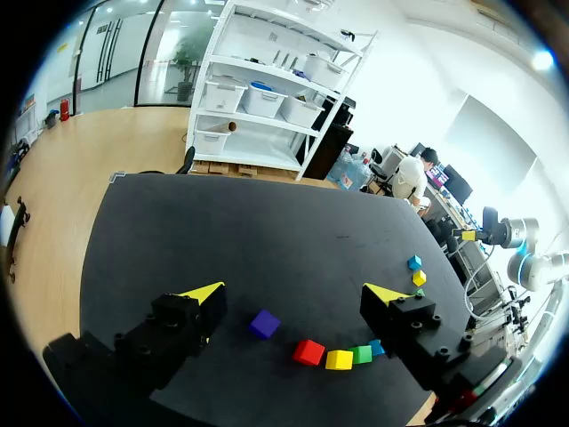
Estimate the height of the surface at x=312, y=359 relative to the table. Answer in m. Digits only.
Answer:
0.028
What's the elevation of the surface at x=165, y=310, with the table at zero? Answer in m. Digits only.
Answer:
0.186
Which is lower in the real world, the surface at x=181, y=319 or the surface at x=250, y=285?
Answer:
surface at x=250, y=285
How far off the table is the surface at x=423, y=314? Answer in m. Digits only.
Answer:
0.229
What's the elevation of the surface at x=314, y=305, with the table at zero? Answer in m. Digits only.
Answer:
0.000
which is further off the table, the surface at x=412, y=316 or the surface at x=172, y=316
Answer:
surface at x=412, y=316
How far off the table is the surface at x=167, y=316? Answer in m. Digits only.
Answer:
0.184
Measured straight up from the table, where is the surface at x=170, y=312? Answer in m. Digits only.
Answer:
0.186
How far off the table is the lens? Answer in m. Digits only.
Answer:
0.273
